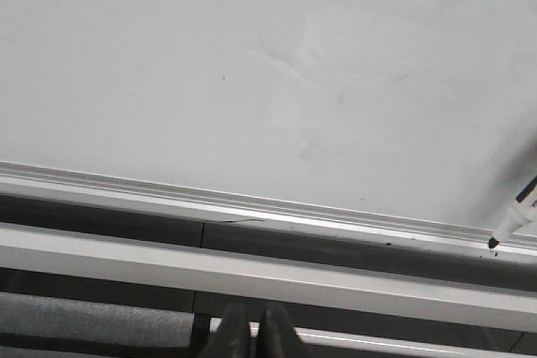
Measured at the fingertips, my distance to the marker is 7.4 inches.
